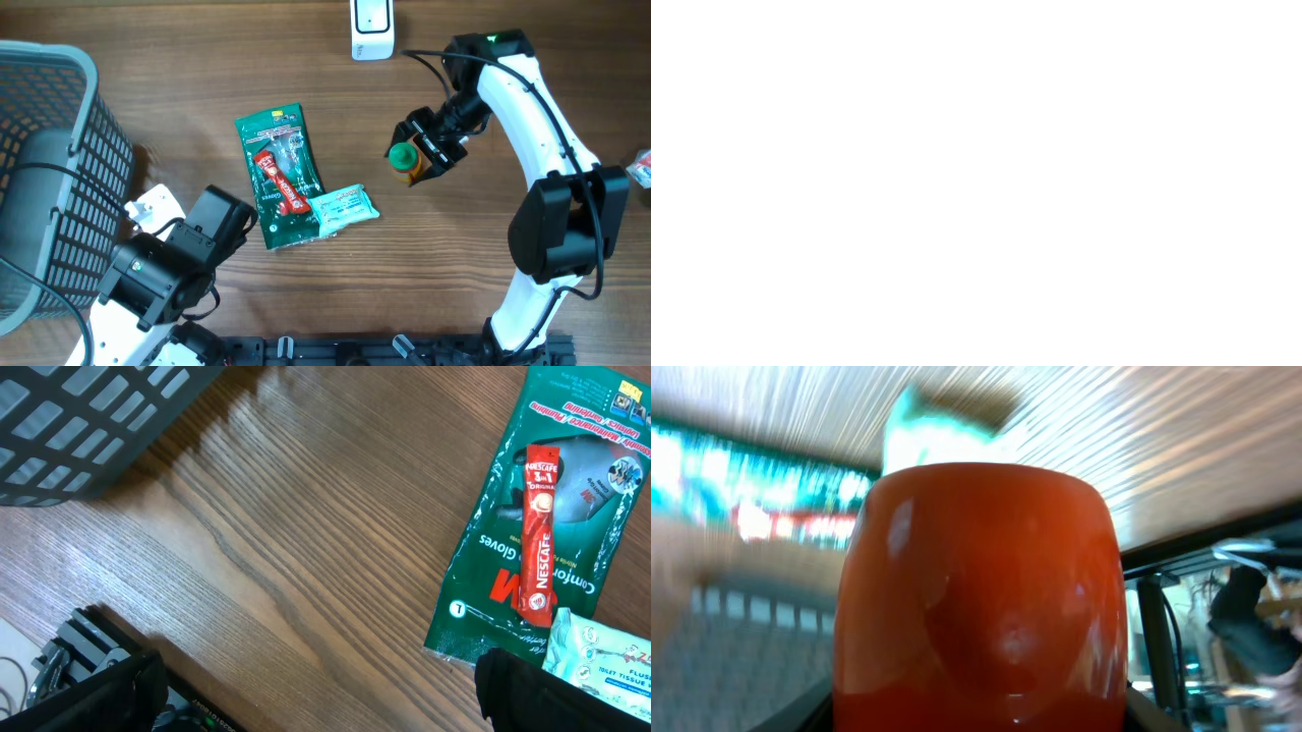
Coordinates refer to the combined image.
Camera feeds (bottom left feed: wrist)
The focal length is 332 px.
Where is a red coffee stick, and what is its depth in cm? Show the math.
Position in the image: (538, 533)
Opposite edges: (535, 624), (545, 446)
Apparent size = √((545 − 535)² + (624 − 446)²) = 178 px
Actual size ≈ 15.4 cm
Depth = focal length × actual size ÷ apparent size = 332 × 15.4 ÷ 178 = 28.7 cm
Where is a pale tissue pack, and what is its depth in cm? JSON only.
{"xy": [600, 660], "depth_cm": 26.6}
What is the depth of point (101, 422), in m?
0.219
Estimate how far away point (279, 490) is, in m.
0.301
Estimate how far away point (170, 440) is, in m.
0.302
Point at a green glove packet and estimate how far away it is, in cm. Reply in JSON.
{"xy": [484, 592], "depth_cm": 28.2}
